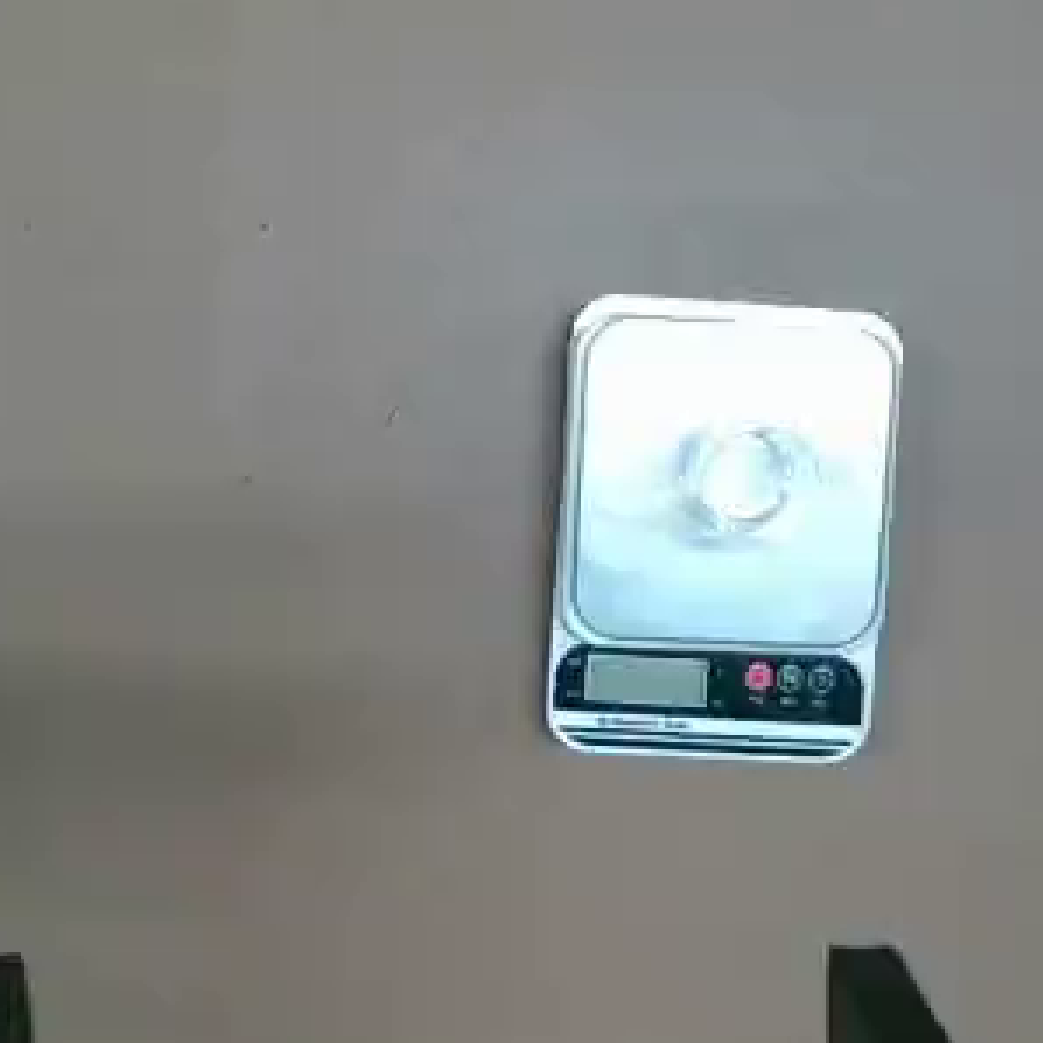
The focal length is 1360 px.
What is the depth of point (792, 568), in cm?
59.1
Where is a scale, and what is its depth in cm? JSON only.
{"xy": [733, 425], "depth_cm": 58.3}
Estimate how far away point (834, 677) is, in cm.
60.5
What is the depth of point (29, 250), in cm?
59.5
